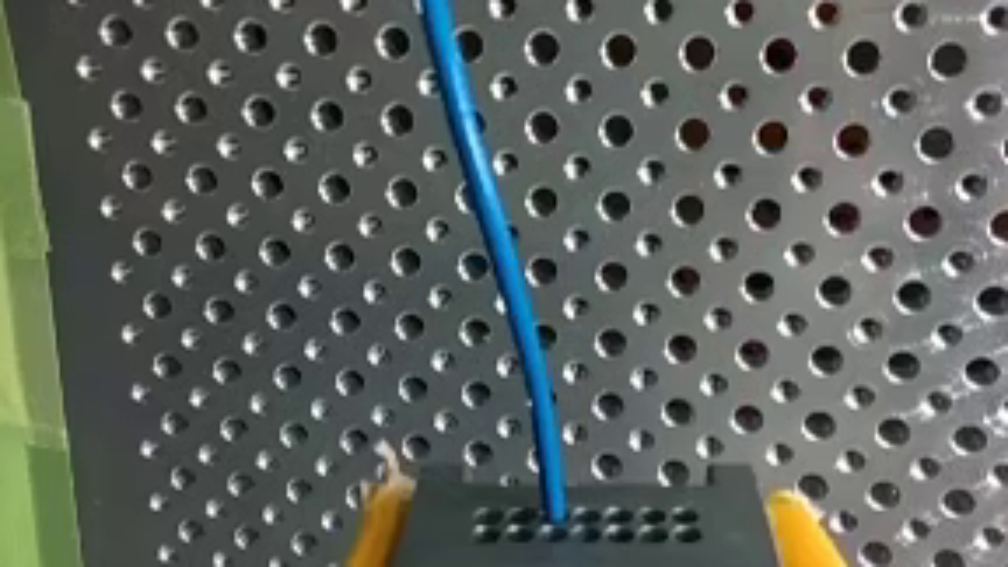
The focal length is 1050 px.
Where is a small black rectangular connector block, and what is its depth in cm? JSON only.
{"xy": [656, 561], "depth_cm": 10.8}
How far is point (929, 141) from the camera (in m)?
0.266
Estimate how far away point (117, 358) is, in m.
0.334
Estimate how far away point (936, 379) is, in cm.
28.7
